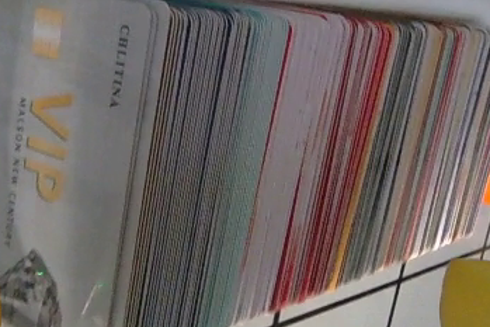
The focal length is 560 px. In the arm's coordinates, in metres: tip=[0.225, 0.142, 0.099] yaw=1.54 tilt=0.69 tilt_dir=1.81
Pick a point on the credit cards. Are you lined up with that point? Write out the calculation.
Credit cards: at (316, 152)
Spot straight below the gripper: (116, 215)
Error right in the picture ≈ 0.060 m
Error up in the picture ≈ -0.001 m
Picture right, in the arm's axes = (cos(yaw), sin(yaw)) = (cos(1.54), sin(1.54)) = (0.031, 1.000)
Picture up, in the arm's axes = (-sin(yaw), cos(yaw)) = (-1.000, 0.031)
Move = error right × picture right + error up × picture up = 0.060 × (0.031, 1.000) + (-0.001) × (-1.000, 0.031) = (0.003, 0.060) m
Target = tip + move = (0.225, 0.142) + (0.003, 0.060) = (0.228, 0.202) m
Length of the move = √(0.003² + 0.060²) = 0.060 m
Lined up (within 0.02 m)? 0.060 ≥ 0.02, so no
